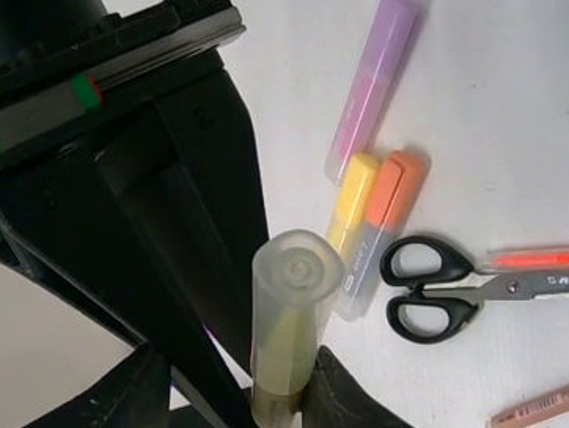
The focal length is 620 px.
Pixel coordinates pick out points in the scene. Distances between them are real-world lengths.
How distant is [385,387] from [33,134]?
327mm

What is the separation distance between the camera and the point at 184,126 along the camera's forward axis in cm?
14.1

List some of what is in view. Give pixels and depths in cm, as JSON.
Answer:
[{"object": "purple-pink highlighter", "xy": [374, 84], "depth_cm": 37.1}]

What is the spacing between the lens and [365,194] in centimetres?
38.4

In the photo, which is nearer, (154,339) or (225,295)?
(154,339)

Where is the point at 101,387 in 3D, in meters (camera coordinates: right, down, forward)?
(-0.033, 0.031, 0.106)

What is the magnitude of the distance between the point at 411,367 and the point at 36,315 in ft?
1.42

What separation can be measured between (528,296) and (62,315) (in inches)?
20.07

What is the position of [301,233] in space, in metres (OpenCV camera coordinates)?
(0.003, 0.004, 0.112)

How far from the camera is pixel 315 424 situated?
0.357ft

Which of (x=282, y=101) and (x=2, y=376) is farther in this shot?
(x=2, y=376)

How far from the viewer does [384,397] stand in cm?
40.3

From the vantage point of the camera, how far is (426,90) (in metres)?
0.36

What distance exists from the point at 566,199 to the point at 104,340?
53.7cm

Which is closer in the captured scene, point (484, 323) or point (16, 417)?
point (484, 323)

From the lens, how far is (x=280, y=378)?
12.3 centimetres

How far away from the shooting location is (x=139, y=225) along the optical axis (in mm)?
134

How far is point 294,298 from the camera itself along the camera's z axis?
0.348 feet
